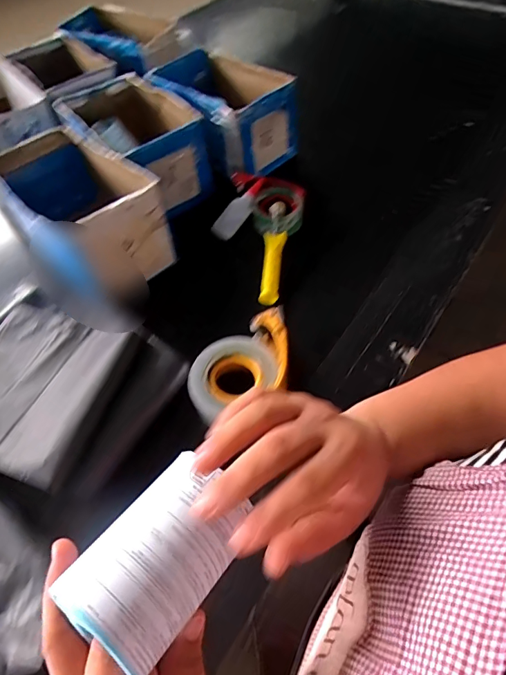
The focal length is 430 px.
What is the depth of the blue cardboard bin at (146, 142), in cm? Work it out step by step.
Edge pixels: (88, 87), (209, 194)
True size ≈ 30.7 cm
Size in the image = √((209 - 88)² + (194 - 87)²) = 162 px
Distance = focal length · true size / size in the image = 430 · 30.7 / 162 = 81.5 cm
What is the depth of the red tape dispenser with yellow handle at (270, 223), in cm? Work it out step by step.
Edge pixels: (296, 185), (259, 304)
True size ≈ 21.6 cm
Size in the image = √((296 - 259)² + (304 - 185)²) = 125 px
Distance = focal length · true size / size in the image = 430 · 21.6 / 125 = 74.3 cm
